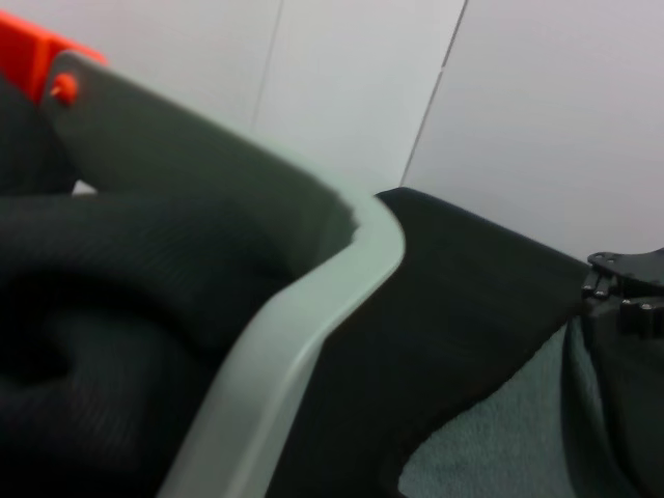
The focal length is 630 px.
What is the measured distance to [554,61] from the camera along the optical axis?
76.8 cm

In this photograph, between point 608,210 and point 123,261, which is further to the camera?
point 608,210

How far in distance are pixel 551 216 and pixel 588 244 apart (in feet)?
0.19

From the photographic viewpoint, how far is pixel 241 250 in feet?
0.41

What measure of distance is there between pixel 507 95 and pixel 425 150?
123mm

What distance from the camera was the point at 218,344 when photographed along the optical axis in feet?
0.40

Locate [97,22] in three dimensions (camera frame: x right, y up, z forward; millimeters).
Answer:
(-143, 144, 400)

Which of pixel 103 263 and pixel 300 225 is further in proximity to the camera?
pixel 300 225

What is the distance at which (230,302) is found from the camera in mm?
124

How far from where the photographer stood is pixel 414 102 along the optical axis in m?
0.80

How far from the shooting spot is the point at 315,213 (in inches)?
5.53

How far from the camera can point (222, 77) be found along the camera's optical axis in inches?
20.02

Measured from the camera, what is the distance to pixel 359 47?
650mm

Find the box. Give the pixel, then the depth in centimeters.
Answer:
(302, 341), 8.0 centimeters

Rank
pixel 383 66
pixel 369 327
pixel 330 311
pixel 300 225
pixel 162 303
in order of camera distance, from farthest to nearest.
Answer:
1. pixel 383 66
2. pixel 369 327
3. pixel 300 225
4. pixel 162 303
5. pixel 330 311

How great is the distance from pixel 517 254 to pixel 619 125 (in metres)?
0.19

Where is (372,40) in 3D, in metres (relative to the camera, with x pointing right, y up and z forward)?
(0.050, 0.221, 0.665)

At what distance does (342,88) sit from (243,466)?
61.3cm
